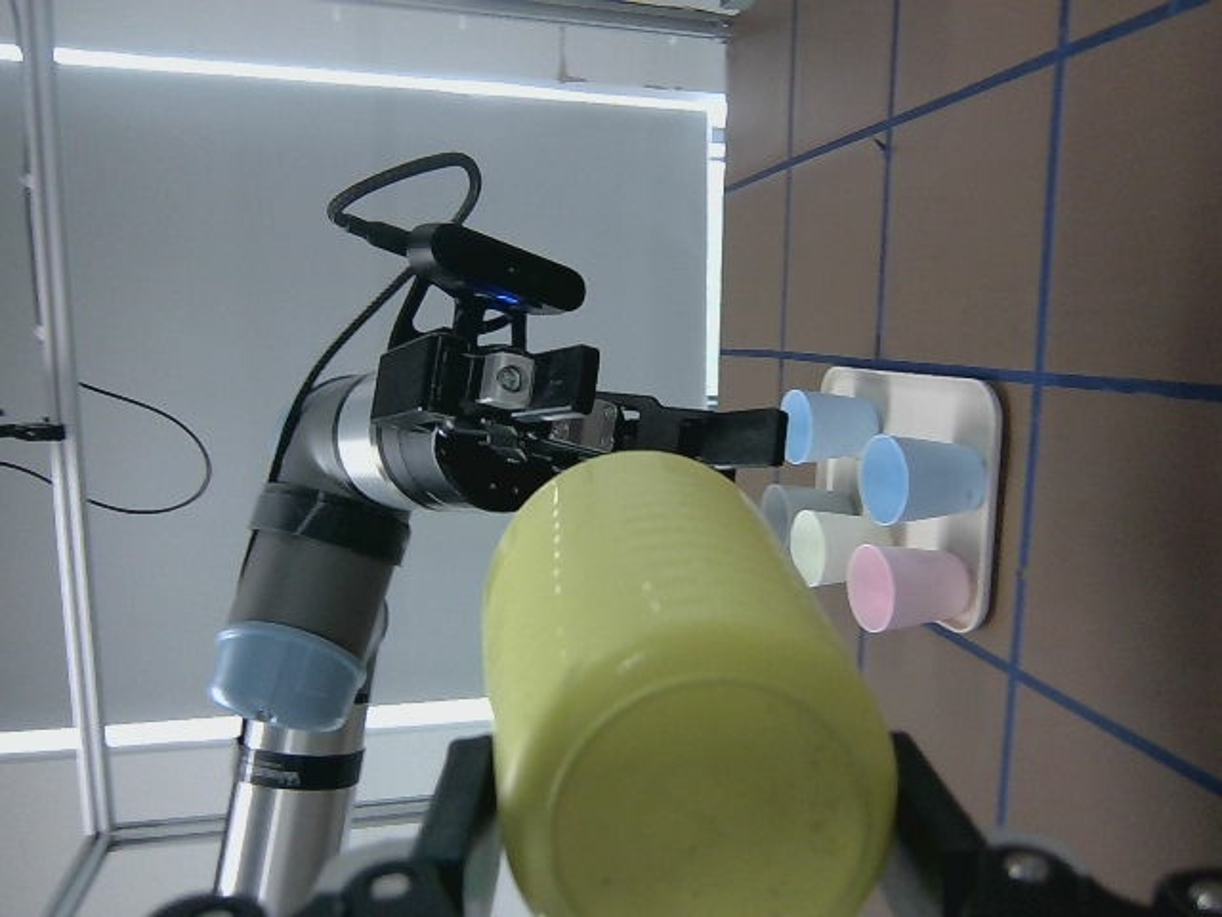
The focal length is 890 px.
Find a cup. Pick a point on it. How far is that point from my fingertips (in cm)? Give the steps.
Where the fingertips would meet: at (680, 778), depth ≈ 16.0 cm
Cup: at (909, 478), depth ≈ 71.2 cm
Ahead = object depth - fingertip depth = 71.2 - 16.0 = 55.2 cm
Right of the fingertips ≈ 22.4 cm
Down from the fingertips ≈ -4.2 cm
Total distance = √(ahead² + right² + down²) = √(55.2² + 22.4² + (-4.2)²) = 59.7 cm
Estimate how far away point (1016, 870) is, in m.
0.106
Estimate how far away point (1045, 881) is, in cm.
10.4
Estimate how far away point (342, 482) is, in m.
0.462
